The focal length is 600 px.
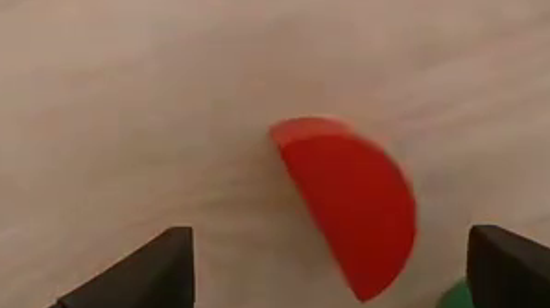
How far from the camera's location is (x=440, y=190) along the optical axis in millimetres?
151

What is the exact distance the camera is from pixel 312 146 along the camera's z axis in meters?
0.118

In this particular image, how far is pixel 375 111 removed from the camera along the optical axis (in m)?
0.146

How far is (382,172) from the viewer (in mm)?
119

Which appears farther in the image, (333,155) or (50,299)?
(50,299)

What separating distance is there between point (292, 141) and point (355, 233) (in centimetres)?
2.2

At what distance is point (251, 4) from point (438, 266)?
0.266 feet

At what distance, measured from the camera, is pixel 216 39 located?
0.140 metres

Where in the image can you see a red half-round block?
(347, 201)

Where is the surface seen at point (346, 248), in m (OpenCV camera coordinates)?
(0.014, 0.019, 0.120)

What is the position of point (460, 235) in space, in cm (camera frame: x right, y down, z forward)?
(4.7, 2.1, 15.3)

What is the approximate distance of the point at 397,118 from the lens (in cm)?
14.7

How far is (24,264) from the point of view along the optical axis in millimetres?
148

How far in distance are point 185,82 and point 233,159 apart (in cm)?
2.2

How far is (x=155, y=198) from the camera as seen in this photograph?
0.146 meters

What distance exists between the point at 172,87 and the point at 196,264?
0.045 meters
